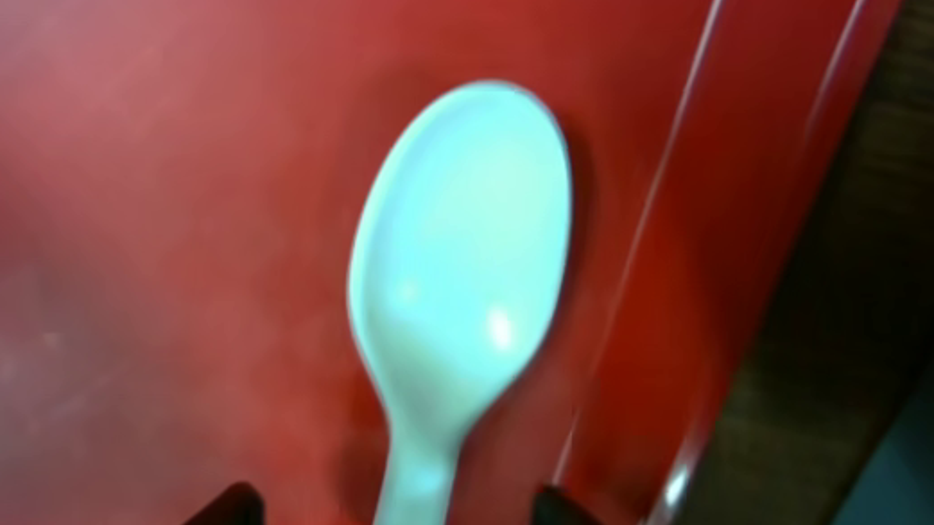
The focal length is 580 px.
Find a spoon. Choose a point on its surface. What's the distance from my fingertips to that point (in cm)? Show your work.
Where the fingertips would meet: pixel (392, 511), depth: about 9.5 cm
Spoon: pixel (465, 219), depth: about 8.7 cm
Ahead = object depth - fingertip depth = 8.7 - 9.5 = -0.8 cm
Right of the fingertips: about 1.1 cm
Down from the fingertips: about -4.6 cm
Straight-line distance = sqrt(ahead^2 + right^2 + down^2) = sqrt((-0.8)^2 + 1.1^2 + (-4.6)^2) = 4.8 cm
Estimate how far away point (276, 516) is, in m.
0.122
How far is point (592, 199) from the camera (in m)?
0.095
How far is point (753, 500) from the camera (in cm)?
11.4
